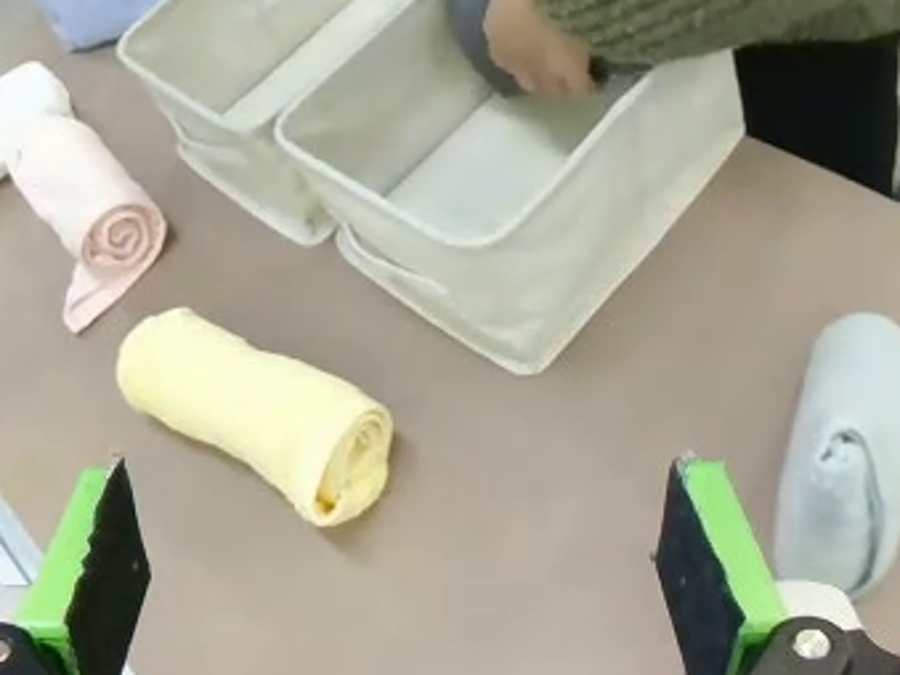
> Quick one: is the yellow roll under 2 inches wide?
No.
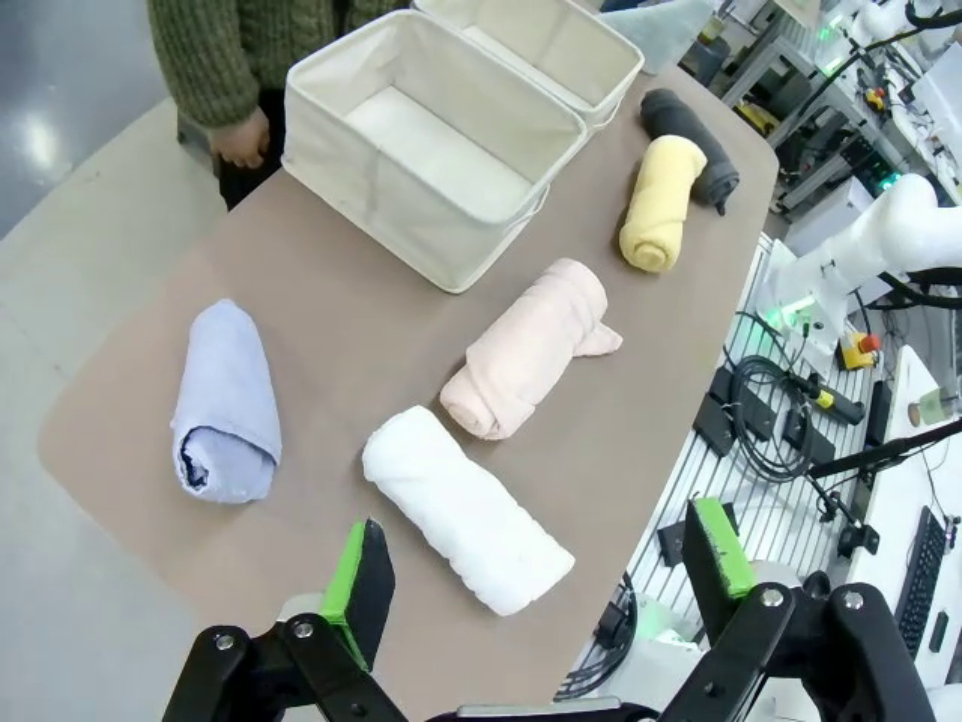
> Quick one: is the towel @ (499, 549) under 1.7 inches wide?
No.
